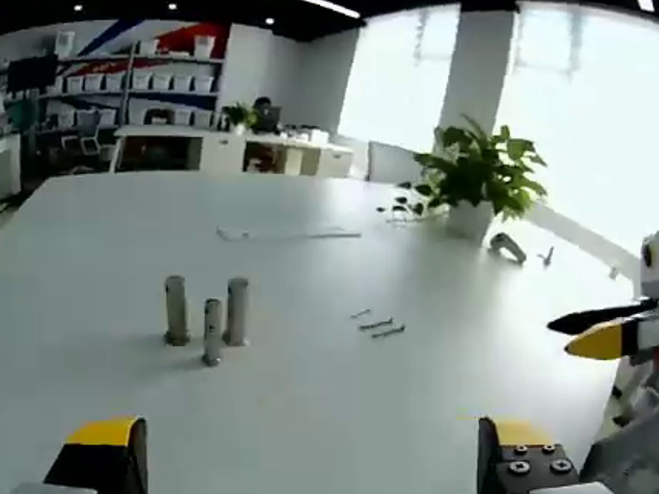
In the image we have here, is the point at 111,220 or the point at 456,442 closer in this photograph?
the point at 456,442

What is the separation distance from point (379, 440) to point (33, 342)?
370 mm

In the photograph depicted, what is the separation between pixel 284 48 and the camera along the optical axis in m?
4.934

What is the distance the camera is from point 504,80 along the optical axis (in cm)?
214.8

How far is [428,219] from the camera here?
105.2 centimetres

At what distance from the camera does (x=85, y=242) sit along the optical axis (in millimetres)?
481

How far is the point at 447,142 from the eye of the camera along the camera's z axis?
2.844 feet

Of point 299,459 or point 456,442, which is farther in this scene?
point 456,442

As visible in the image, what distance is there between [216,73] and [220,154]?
2618mm

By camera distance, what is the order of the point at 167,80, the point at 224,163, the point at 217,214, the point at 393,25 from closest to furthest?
1. the point at 217,214
2. the point at 224,163
3. the point at 393,25
4. the point at 167,80

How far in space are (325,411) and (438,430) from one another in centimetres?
10.5

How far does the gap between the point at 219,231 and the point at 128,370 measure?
405mm

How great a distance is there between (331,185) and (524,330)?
99.0 cm

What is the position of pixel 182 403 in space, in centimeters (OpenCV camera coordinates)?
(-12.2, 13.0, 22.9)

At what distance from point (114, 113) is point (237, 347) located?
185.99 inches

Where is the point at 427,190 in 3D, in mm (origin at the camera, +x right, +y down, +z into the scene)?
(270, -160, 864)

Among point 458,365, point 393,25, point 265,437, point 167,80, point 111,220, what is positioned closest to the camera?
point 265,437

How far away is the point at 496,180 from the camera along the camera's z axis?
2.684ft

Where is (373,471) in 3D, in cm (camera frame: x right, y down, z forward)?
(3.6, 16.7, 20.1)

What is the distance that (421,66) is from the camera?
9.895 ft

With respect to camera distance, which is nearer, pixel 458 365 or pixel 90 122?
pixel 458 365

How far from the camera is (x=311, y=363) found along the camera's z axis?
0.312m

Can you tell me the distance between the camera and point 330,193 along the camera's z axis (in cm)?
115.2
